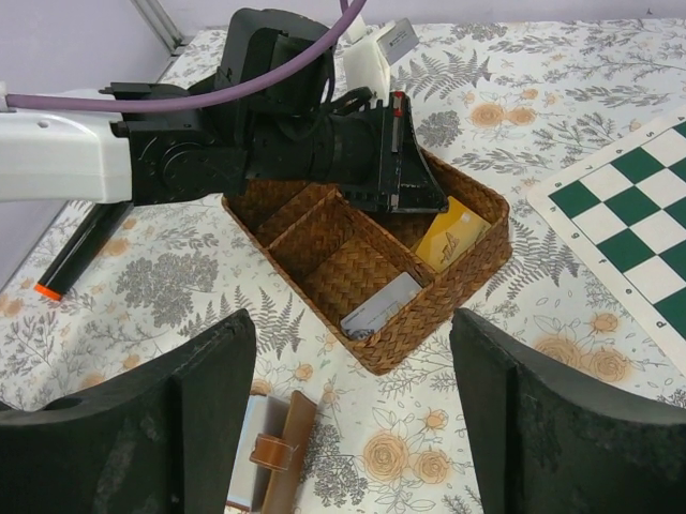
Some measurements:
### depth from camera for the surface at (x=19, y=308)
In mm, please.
650

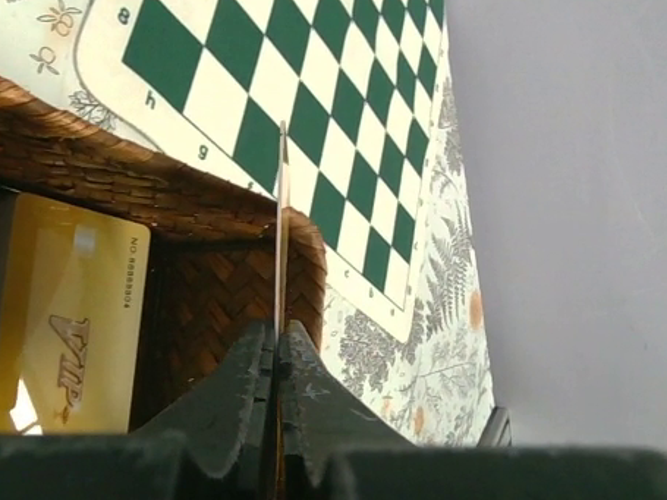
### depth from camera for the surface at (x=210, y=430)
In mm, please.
80

